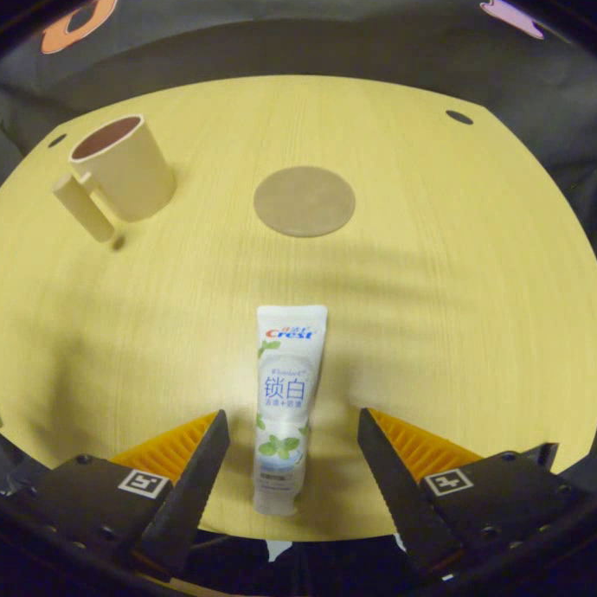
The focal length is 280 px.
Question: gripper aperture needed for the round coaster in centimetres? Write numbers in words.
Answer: Nine centimetres.

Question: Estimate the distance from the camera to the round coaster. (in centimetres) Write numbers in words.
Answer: Twenty-four centimetres.

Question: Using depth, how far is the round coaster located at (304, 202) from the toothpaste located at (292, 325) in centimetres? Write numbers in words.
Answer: Thirteen centimetres.

